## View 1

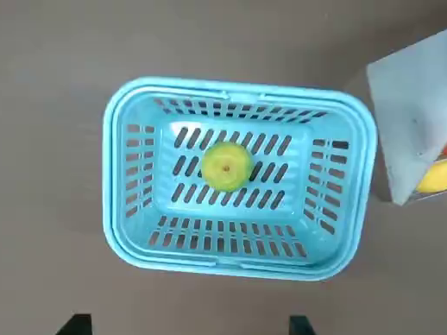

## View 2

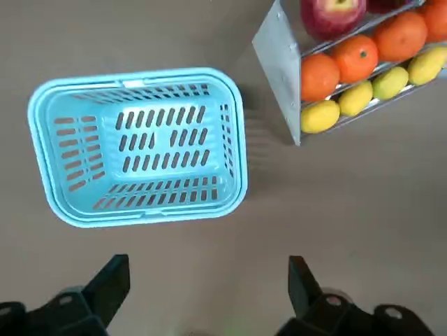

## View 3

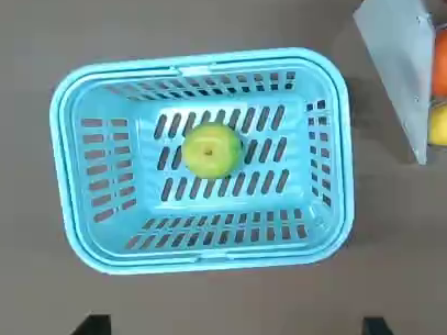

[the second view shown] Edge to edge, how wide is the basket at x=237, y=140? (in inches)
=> Roughly 12.7 in.
